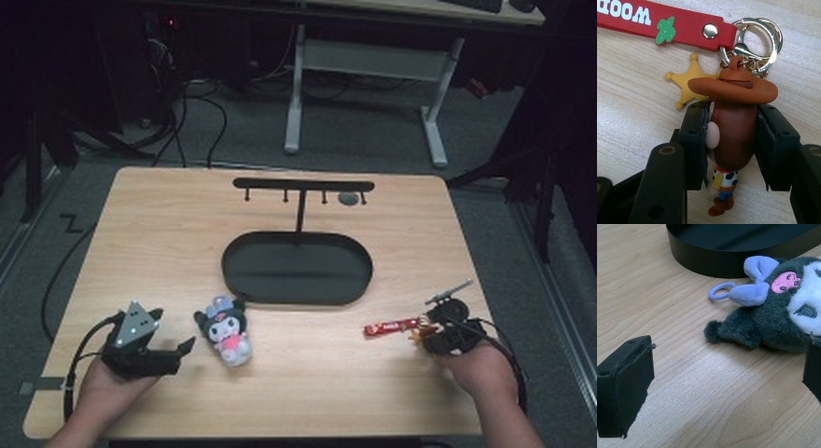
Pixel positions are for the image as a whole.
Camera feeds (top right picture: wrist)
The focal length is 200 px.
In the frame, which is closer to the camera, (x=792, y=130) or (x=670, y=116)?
(x=792, y=130)

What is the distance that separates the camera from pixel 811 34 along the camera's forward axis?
110mm

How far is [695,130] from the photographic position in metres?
0.07

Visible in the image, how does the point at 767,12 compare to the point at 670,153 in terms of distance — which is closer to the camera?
the point at 670,153

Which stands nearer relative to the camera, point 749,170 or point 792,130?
point 792,130

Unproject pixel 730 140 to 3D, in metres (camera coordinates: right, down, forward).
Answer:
(0.009, 0.012, 0.085)

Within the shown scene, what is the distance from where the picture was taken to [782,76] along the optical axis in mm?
111

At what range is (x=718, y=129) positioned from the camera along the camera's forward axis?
8.6 cm

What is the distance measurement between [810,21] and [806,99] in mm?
43

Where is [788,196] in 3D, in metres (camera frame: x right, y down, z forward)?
(0.045, 0.048, 0.113)

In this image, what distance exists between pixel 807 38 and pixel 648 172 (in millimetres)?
105

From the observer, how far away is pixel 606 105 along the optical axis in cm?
10.7

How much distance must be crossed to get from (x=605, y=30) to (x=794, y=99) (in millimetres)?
107

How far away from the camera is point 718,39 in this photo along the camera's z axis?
0.334 feet

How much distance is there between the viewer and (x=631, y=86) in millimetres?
107

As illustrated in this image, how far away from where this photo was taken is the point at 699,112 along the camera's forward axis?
0.281 ft

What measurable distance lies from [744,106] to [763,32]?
0.05 meters
